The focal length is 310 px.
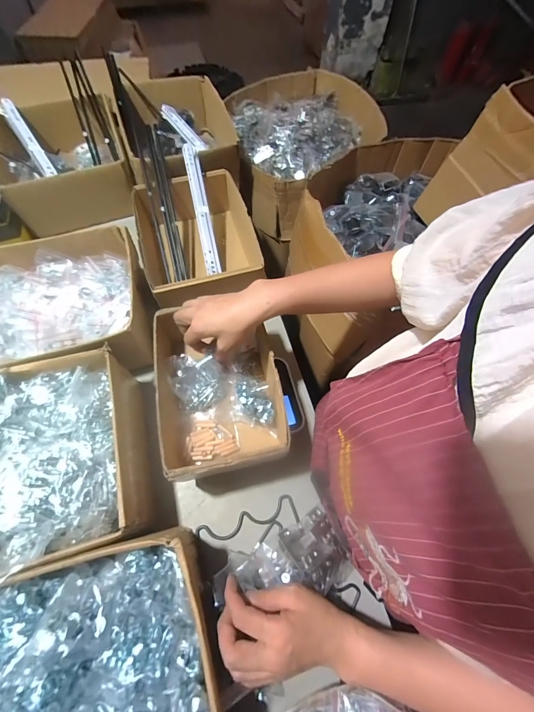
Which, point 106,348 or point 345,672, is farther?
point 106,348

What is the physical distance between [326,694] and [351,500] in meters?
0.242

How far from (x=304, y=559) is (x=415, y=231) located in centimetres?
67.1

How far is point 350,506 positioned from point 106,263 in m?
0.597

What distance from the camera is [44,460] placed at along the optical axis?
0.378 metres

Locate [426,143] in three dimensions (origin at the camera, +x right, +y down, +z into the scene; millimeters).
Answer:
(376, -500, 727)

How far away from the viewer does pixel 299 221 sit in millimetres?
668

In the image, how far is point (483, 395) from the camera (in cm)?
20.3

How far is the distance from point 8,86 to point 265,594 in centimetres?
152.1

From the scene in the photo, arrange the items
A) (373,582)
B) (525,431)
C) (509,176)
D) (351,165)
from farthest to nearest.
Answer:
(351,165), (509,176), (373,582), (525,431)

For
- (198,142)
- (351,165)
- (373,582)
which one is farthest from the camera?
(198,142)

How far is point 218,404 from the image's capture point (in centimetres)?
49.9

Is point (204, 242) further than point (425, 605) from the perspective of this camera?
Yes

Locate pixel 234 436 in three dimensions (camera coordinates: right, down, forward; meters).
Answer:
(-0.052, 0.126, 0.483)

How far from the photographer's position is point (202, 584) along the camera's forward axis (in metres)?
0.384

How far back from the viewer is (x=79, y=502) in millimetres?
370

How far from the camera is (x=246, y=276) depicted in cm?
56.1

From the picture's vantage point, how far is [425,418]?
0.774 feet

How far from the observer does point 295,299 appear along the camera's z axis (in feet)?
1.311

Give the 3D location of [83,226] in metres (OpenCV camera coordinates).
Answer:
(-0.434, -0.306, 0.725)

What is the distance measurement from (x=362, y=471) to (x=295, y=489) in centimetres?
23.0

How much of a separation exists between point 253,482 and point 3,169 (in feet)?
2.887

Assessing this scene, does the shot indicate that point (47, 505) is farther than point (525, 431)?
Yes
